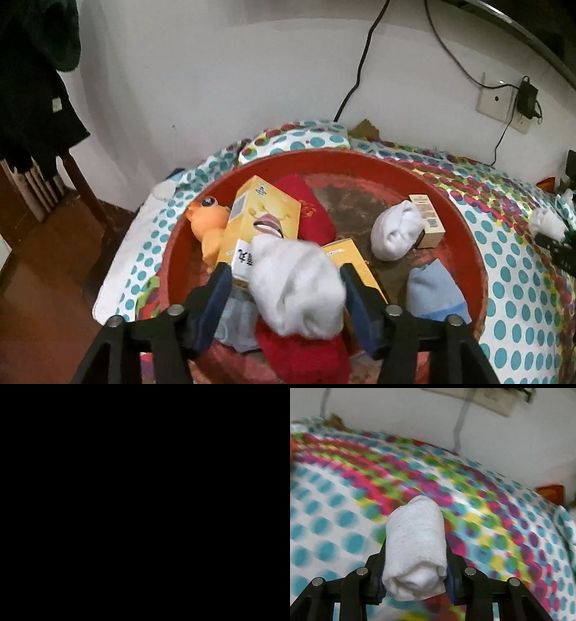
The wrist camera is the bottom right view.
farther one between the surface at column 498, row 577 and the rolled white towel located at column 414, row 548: the surface at column 498, row 577
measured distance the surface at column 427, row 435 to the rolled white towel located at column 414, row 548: 191 millimeters
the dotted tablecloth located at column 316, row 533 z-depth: 117 millimeters
